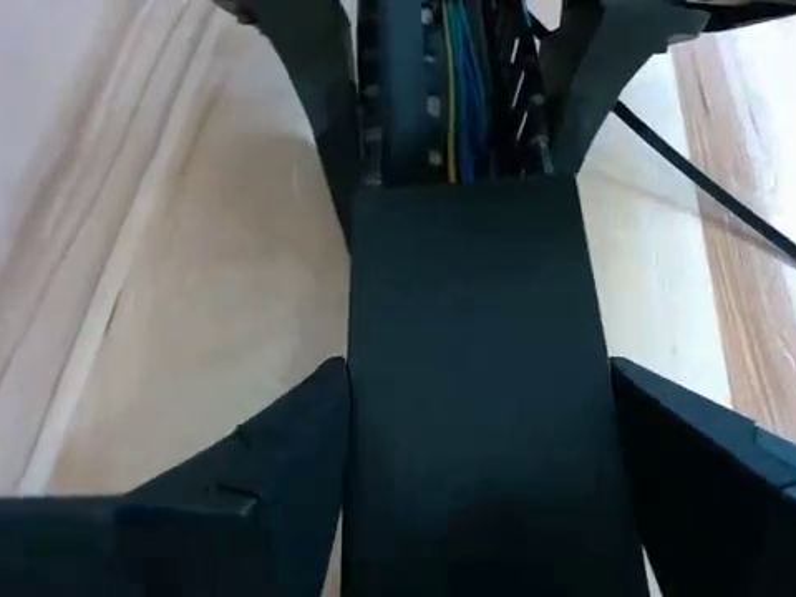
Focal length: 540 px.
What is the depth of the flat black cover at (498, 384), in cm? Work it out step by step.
True span ≈ 4.5 cm
Endpoints: (350, 384), (611, 384)
Apparent span = 611 − 350 = 261 px
Distance from the camera = focal length × true span ÷ apparent span = 540 × 4.5 ÷ 261 = 9.3 cm
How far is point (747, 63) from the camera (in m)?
0.22
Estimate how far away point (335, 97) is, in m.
0.13
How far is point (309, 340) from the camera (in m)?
0.15
